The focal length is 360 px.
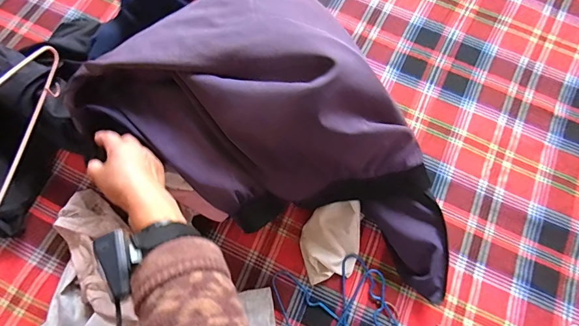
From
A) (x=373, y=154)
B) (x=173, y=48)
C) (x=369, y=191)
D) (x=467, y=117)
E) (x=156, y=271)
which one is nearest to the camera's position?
(x=156, y=271)

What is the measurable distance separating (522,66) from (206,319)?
74.0cm

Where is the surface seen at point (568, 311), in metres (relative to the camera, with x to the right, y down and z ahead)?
(0.446, 0.237, 0.583)

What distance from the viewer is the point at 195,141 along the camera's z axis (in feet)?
1.62

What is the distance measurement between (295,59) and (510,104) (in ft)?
1.56

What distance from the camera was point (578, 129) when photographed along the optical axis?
672 mm

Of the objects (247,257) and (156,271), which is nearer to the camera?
(156,271)

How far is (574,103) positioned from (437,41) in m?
0.28

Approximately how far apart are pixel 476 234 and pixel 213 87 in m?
0.50

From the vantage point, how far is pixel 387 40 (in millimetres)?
730

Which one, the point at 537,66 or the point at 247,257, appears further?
the point at 537,66

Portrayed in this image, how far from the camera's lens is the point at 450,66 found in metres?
0.71

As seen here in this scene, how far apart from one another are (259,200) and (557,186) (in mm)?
536

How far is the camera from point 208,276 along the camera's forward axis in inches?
13.49

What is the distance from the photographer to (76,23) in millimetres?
696

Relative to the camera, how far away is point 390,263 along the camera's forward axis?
0.61 meters

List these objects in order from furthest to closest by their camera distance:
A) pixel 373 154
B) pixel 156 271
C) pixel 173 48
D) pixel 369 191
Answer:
pixel 369 191 > pixel 373 154 > pixel 173 48 > pixel 156 271

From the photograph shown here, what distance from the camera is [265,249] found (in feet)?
2.02

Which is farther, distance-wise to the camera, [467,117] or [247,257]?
[467,117]

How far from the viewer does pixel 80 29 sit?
0.69 m

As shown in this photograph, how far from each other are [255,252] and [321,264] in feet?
0.37

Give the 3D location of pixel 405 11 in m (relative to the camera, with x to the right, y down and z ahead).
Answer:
(0.238, -0.311, 0.748)

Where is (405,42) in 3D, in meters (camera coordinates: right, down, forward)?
(0.233, -0.241, 0.730)
